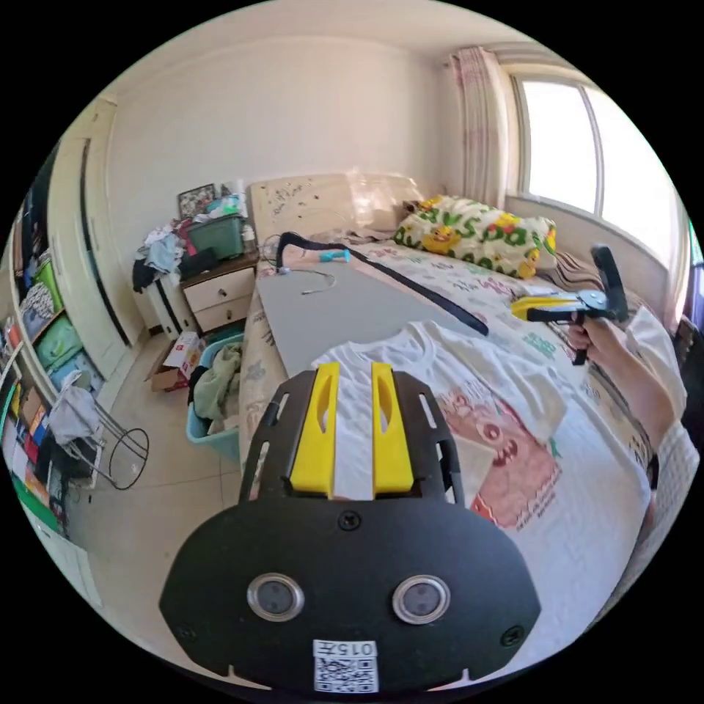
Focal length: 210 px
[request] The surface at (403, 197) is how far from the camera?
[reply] Roughly 1.83 metres
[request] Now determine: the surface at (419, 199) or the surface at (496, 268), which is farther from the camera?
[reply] The surface at (419, 199)
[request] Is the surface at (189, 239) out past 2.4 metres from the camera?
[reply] No
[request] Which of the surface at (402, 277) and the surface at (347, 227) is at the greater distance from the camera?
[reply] The surface at (347, 227)
